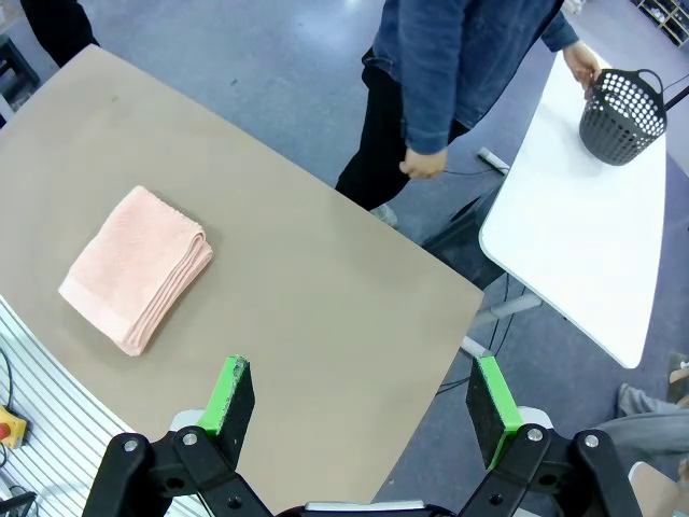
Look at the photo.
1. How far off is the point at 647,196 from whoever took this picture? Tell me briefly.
About 40.4 inches.
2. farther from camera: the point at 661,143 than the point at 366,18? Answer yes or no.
No.
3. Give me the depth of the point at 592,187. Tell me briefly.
Approximately 37.8 inches.
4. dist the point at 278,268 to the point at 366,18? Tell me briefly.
Roughly 87.8 inches.
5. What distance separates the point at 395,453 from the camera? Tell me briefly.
Around 25.8 inches.
